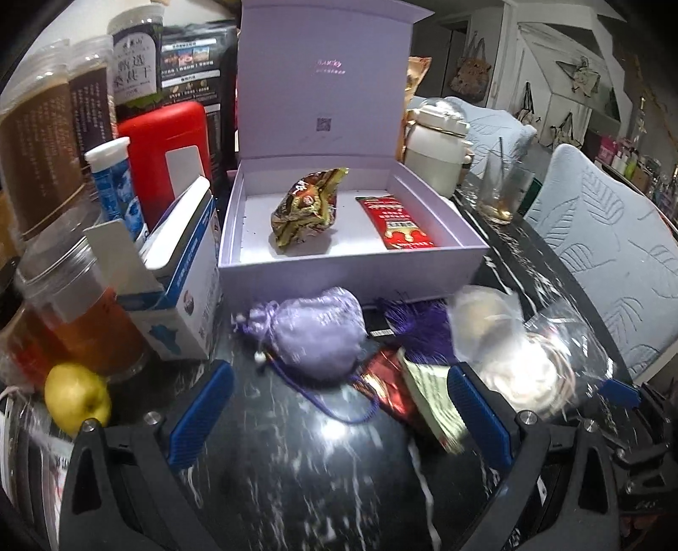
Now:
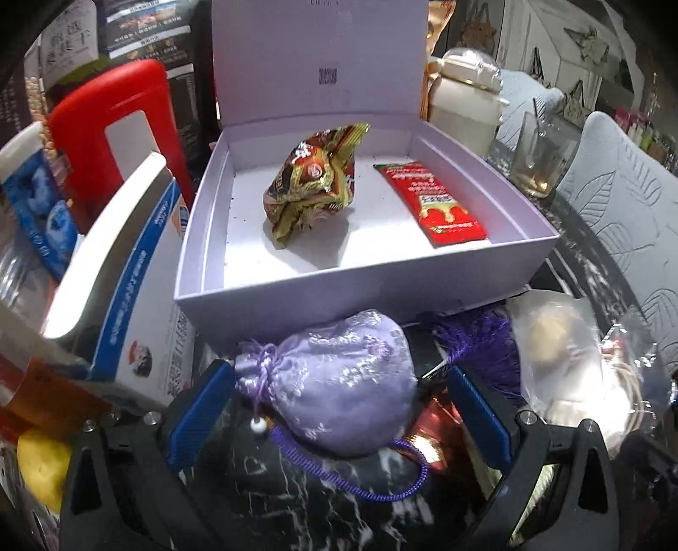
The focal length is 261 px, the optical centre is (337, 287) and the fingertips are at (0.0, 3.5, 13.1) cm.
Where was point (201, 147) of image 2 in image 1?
[221, 172]
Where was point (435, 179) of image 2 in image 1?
[403, 209]
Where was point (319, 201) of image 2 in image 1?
[310, 222]
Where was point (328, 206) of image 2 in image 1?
[316, 226]
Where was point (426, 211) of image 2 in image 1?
[390, 233]
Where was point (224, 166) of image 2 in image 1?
[241, 191]
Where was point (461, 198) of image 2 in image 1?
[421, 224]
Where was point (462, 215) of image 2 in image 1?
[420, 236]
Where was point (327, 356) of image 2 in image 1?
[309, 307]
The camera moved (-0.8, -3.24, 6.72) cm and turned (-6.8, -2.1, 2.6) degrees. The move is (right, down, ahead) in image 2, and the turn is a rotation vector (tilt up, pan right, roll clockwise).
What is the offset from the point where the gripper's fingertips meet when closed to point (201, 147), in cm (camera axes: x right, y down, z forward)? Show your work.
In image 1: (221, 172)
Lens distortion: too large to triangulate
Estimated depth ≈ 22.7 cm
Right of the camera ≈ -15.0 cm
Down from the camera ≈ -15.3 cm
From the fingertips = (right, down, depth) − fingertips = (-15.0, -15.3, 22.7) − (0.0, 3.5, 13.1) = (-15.0, -18.8, 9.6) cm
Between the fingers? no
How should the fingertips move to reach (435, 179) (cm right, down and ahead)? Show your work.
In image 1: (403, 209)
Lens distortion: too large to triangulate
Estimated depth ≈ 23.8 cm
Right of the camera ≈ 10.0 cm
Down from the camera ≈ -11.1 cm
From the fingertips = (right, down, depth) − fingertips = (10.0, -11.1, 23.8) − (0.0, 3.5, 13.1) = (10.0, -14.6, 10.7) cm
Between the fingers? no
